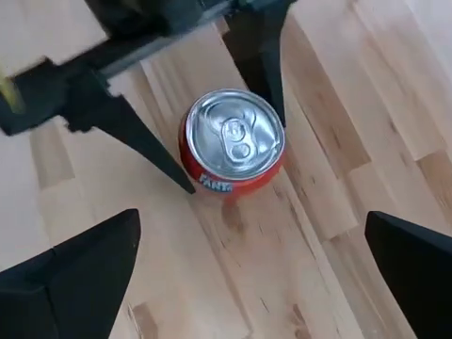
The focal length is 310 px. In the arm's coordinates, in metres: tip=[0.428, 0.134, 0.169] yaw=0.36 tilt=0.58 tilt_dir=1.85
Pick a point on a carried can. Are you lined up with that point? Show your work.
Carried can: pixel (231, 137)
Going straight down, the gripper lands at: (231, 231)
Error right in the picture ≈ -0.008 m
Error up in the picture ≈ 0.049 m
Picture right, in the arm's axes = (cos(yaw), sin(yaw)) = (cos(0.36), sin(0.36)) = (0.936, 0.352)
Picture up, in the arm's axes = (-sin(yaw), cos(yaw)) = (-0.352, 0.936)
Move = error right × picture right + error up × picture up = -0.008 × (0.936, 0.352) + 0.049 × (-0.352, 0.936) = (-0.025, 0.043) m
New position = tip + move = (0.428, 0.134) + (-0.025, 0.043) = (0.403, 0.177) m
Length of the move = √((-0.025)² + 0.043²) = 0.050 m
Lined up (within 0.02 m)? 0.050 ≥ 0.02, so no
